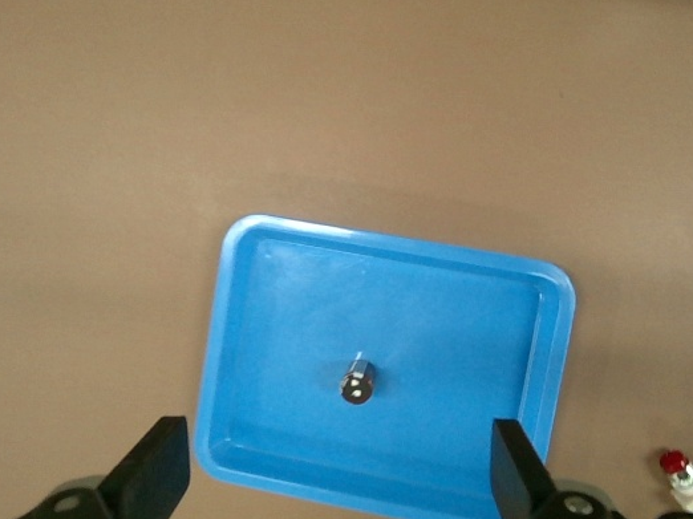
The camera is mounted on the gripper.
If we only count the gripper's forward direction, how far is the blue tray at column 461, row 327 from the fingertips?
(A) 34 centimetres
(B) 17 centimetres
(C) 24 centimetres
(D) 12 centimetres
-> (A) 34 centimetres
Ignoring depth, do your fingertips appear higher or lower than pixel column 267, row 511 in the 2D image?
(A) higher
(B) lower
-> (A) higher
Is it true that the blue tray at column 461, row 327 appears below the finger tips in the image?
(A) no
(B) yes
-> (A) no
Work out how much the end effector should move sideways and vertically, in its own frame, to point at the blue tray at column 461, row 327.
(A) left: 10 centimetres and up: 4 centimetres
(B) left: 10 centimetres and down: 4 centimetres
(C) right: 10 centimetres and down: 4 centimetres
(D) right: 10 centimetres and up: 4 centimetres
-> (C) right: 10 centimetres and down: 4 centimetres
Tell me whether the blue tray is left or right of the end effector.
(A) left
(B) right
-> (B) right
